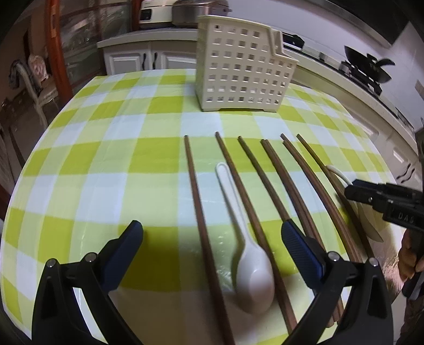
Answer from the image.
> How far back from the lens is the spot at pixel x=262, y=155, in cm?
20.2 centimetres
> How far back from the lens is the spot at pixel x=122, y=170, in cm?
16.8 centimetres
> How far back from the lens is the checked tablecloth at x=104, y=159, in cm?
17.4 centimetres
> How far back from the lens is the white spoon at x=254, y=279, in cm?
10.0 centimetres
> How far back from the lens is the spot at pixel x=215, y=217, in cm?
14.8 centimetres
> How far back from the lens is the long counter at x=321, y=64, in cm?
37.6 centimetres
